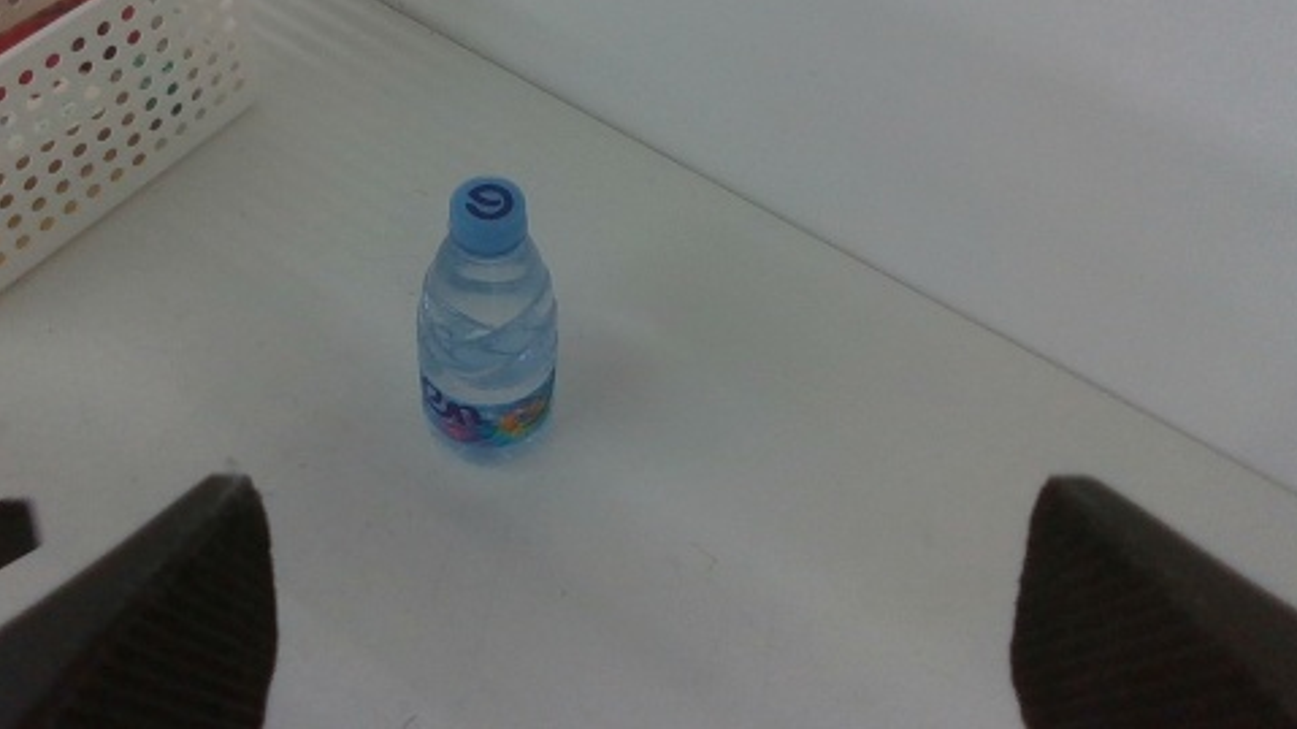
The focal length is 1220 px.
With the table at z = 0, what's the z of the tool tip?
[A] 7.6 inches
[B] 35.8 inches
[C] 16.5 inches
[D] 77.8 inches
C

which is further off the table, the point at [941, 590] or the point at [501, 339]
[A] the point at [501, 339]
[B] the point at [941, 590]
A

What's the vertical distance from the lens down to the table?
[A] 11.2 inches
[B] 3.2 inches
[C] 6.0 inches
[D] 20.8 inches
D

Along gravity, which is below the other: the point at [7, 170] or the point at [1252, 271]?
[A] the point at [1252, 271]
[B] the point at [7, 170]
B

